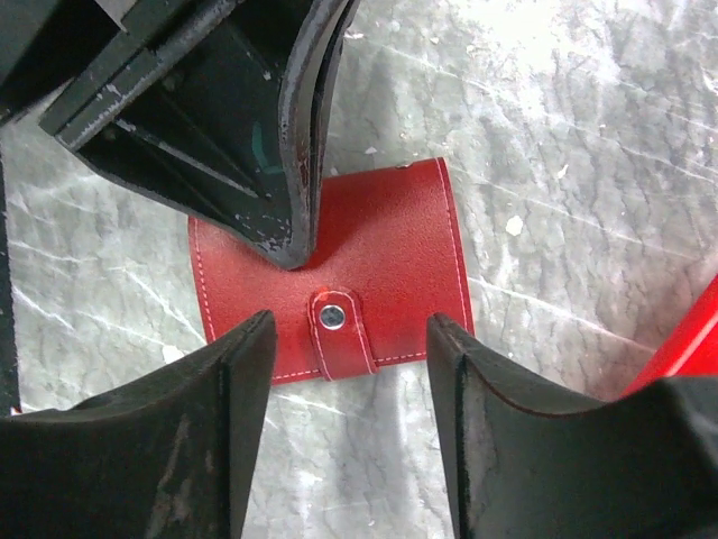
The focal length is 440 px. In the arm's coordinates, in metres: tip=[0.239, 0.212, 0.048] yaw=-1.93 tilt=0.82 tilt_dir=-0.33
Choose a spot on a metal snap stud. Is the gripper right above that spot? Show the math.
Metal snap stud: at (332, 317)
Where the gripper would land: (361, 307)
Offset right in the picture ≈ -0.011 m
Offset up in the picture ≈ -0.004 m
Picture right, in the arm's axes = (cos(yaw), sin(yaw)) = (cos(-1.93), sin(-1.93)) = (-0.352, -0.936)
Picture up, in the arm's axes = (-sin(yaw), cos(yaw)) = (0.936, -0.352)
Move = offset right × picture right + offset up × picture up = -0.011 × (-0.352, -0.936) + (-0.004) × (0.936, -0.352) = (0.000, 0.012) m
Goal = tip + move = (0.239, 0.212) + (0.000, 0.012) = (0.239, 0.224) m
Distance to move = √(0.000² + 0.012²) = 0.012 m
Lined up (within 0.02 m)? 0.012 < 0.02, so yes
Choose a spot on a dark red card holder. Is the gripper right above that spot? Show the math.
Dark red card holder: at (385, 268)
Where the gripper would land: (361, 307)
Offset right in the picture ≈ 0.009 m
Offset up in the picture ≈ 0.014 m
Picture right, in the arm's axes = (cos(yaw), sin(yaw)) = (cos(-1.93), sin(-1.93)) = (-0.352, -0.936)
Picture up, in the arm's axes = (-sin(yaw), cos(yaw)) = (0.936, -0.352)
Move = offset right × picture right + offset up × picture up = 0.009 × (-0.352, -0.936) + 0.014 × (0.936, -0.352) = (0.010, -0.013) m
Goal = tip + move = (0.239, 0.212) + (0.010, -0.013) = (0.249, 0.199) m
Distance to move = √(0.010² + (-0.013)²) = 0.016 m
Lined up (within 0.02 m)? 0.016 < 0.02, so yes
